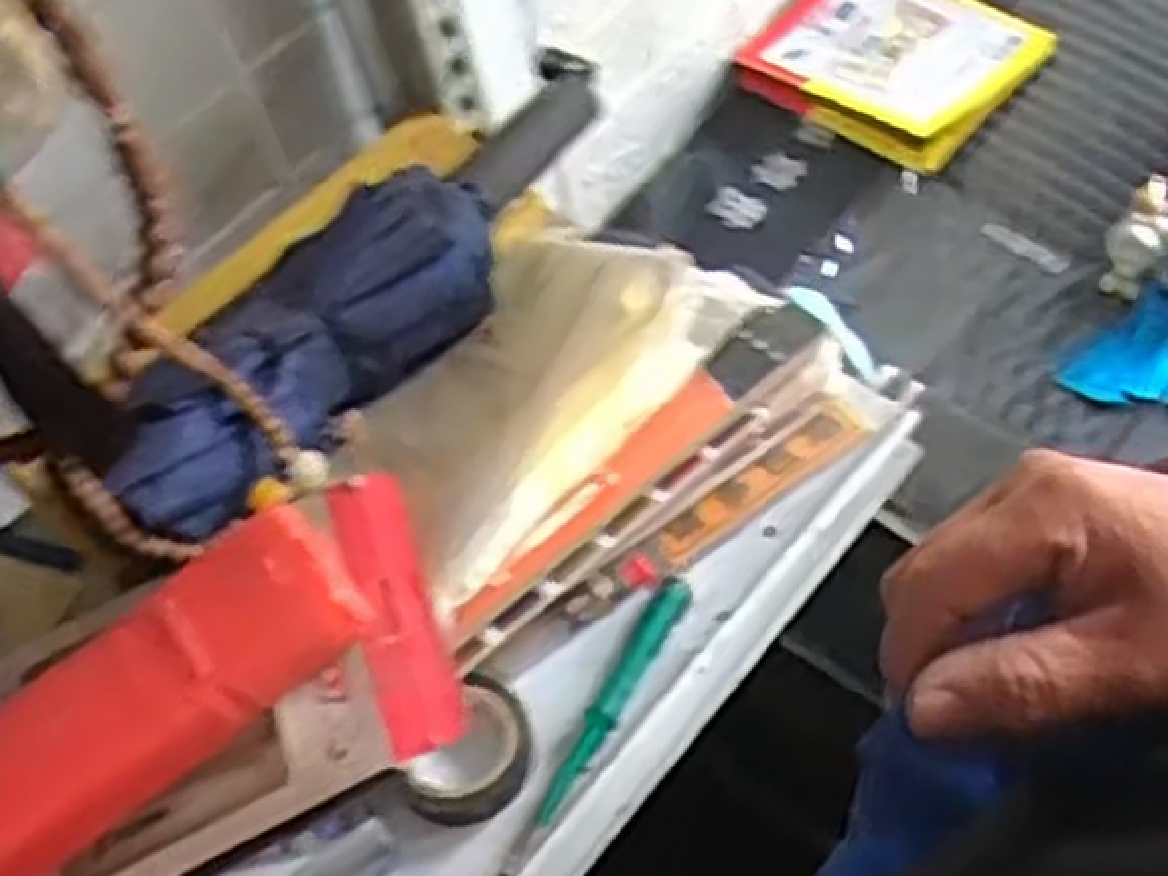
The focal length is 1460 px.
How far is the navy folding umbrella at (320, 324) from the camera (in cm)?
68.1
